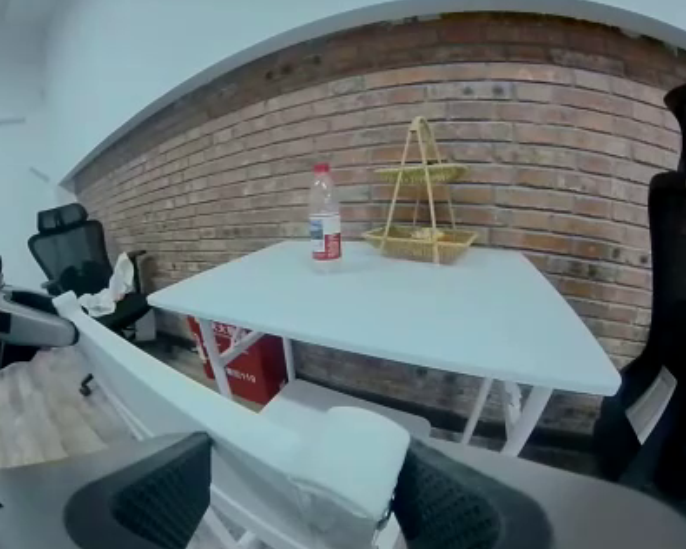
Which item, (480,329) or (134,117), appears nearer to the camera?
(480,329)

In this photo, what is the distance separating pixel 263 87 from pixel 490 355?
41.93 inches

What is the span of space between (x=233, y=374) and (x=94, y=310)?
1000mm

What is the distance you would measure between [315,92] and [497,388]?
1.204 m

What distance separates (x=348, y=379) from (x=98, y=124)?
1.985 meters

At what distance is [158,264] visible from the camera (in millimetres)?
1390

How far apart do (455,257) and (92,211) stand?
2.527 metres

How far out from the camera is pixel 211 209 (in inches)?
43.49

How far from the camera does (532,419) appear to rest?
0.365 m

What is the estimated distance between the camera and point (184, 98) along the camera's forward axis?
3.196 ft

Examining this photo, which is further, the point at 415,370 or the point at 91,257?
the point at 91,257

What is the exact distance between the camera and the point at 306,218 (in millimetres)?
951

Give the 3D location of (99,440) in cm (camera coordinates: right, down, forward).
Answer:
(-112.2, 76.0, 76.1)

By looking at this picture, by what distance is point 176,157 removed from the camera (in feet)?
3.579

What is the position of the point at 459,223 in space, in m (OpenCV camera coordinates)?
(0.348, -0.156, 0.778)

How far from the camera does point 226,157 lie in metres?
0.993

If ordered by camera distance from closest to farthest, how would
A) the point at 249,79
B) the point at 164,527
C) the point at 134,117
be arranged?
the point at 164,527 → the point at 249,79 → the point at 134,117

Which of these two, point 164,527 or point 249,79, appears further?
point 249,79

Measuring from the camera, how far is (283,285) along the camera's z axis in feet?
1.674

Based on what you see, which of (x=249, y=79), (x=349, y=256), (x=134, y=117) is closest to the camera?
(x=349, y=256)

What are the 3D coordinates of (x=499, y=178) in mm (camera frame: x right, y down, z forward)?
(443, -276, 702)

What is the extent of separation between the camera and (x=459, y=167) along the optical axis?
0.567 m

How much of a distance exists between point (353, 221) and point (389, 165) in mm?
212
